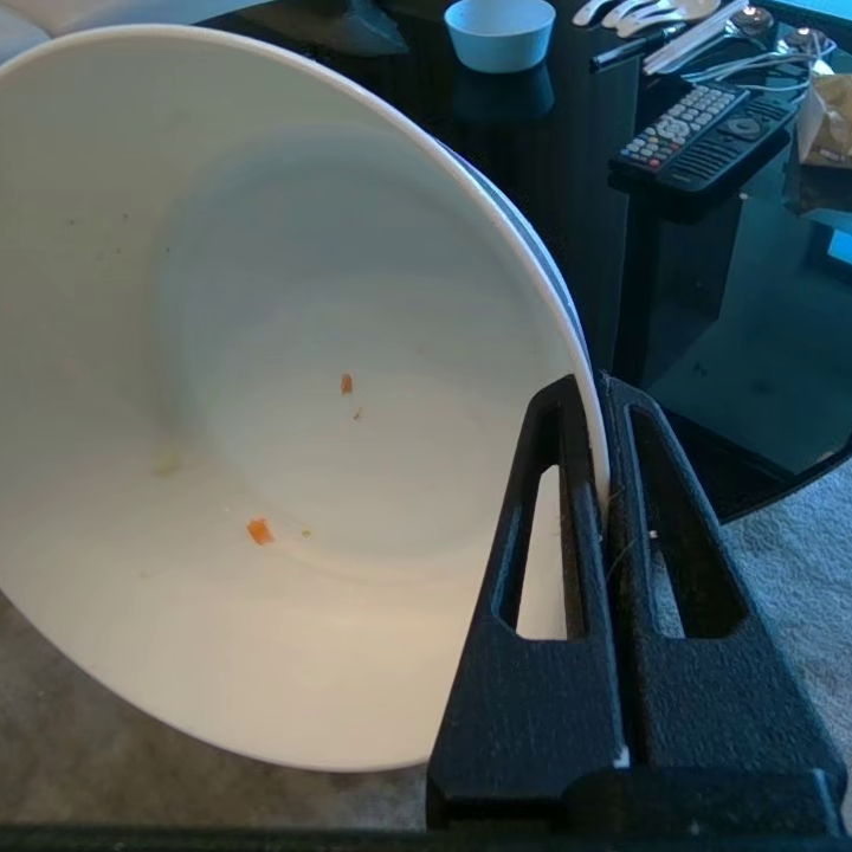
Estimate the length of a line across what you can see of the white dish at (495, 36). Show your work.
Actual span ≈ 11.1 cm
Endpoints: (449, 36), (550, 36)
Span in the image = 550 − 449 = 101 px
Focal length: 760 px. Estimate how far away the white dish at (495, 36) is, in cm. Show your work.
Depth = focal length × actual span ÷ span in the image = 760 × 11.1 ÷ 101 = 83.5 cm
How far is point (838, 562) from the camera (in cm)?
94.7
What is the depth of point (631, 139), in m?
0.738
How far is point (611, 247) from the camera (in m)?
0.628
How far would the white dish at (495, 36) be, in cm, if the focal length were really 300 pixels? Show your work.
Depth = focal length × actual span ÷ span in the image = 300 × 11.1 ÷ 101 = 33.0 cm
